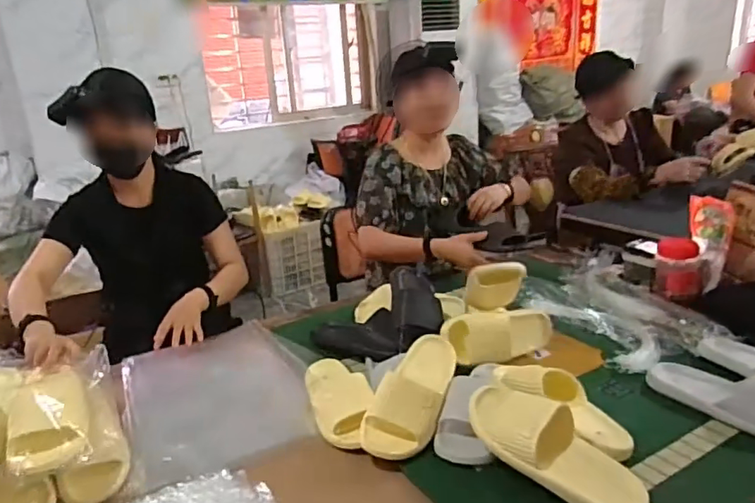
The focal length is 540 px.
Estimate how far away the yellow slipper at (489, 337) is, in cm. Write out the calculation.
Opposite edges: (440, 334), (552, 325)
True size parallel to the image plane ≈ 22.7 cm
Apparent size = sqrt((552 - 440)^2 + (334 - 325)^2) = 112 px
Depth = focal length * true size / apparent size = 540 * 22.7 / 112 = 109.4 cm
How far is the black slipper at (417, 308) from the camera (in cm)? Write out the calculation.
Opposite edges: (401, 266), (419, 337)
True size parallel to the image plane ≈ 15.2 cm
Apparent size = sqrt((419 - 401)^2 + (337 - 266)^2) = 73 px
Depth = focal length * true size / apparent size = 540 * 15.2 / 73 = 112.4 cm
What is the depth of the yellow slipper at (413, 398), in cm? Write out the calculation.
Opposite edges: (429, 335), (387, 460)
True size parallel to the image plane ≈ 22.2 cm
Apparent size = sqrt((429 - 387)^2 + (460 - 335)^2) = 132 px
Depth = focal length * true size / apparent size = 540 * 22.2 / 132 = 90.8 cm
